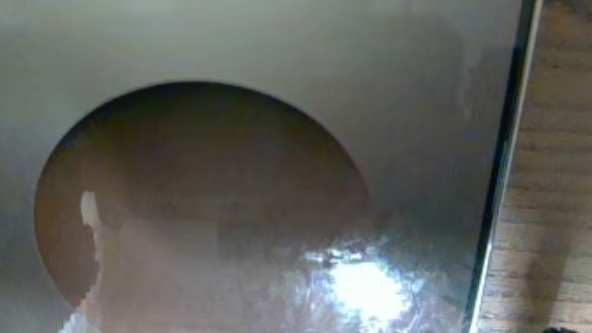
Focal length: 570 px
Camera-to-spot at (335, 312) range?
(A) 12.2 cm (B) 8.7 cm (C) 4.4 cm (D) 6.2 cm
B
depth from camera for the spot at (214, 189)
(A) 14.3 cm (B) 7.6 cm
B
What's the range from the camera to the spot at (275, 214)?
(A) 13.6 cm (B) 7.8 cm
B
